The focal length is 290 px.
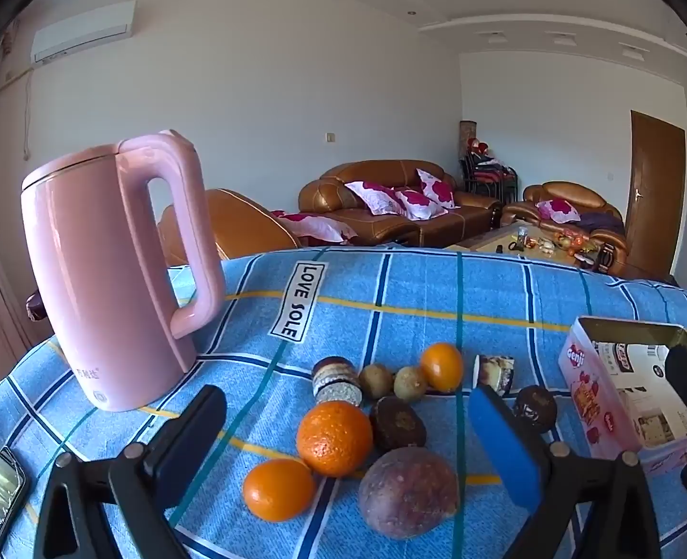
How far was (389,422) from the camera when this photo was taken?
159 mm

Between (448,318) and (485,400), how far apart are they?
0.181 metres

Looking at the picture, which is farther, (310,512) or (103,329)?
(103,329)

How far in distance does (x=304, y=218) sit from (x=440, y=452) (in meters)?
1.371

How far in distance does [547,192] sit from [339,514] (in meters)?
3.960

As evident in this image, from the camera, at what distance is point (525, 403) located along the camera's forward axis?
0.527ft

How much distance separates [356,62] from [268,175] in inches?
61.15

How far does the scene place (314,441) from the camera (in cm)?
14.3

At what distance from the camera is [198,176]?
0.187 m

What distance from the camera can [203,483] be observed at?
0.135m

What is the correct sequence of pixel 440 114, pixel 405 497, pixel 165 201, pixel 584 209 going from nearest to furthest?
1. pixel 405 497
2. pixel 165 201
3. pixel 584 209
4. pixel 440 114

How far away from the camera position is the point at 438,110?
3339 millimetres

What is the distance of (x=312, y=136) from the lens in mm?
2366

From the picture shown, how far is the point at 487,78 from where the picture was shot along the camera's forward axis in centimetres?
319.9

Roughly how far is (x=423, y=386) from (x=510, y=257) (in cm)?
19.8

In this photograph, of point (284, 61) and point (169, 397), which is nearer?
point (169, 397)

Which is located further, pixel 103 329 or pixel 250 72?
pixel 250 72

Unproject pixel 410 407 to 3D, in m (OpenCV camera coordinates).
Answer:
(0.044, 0.084, 0.176)

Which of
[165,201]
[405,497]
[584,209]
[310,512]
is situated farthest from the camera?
[584,209]

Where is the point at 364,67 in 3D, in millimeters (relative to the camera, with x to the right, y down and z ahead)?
(207, -2210, 2453)

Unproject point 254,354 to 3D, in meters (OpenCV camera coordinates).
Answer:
(-0.080, 0.066, 0.247)

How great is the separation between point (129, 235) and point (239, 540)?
21.9 cm

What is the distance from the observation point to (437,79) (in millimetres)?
3187
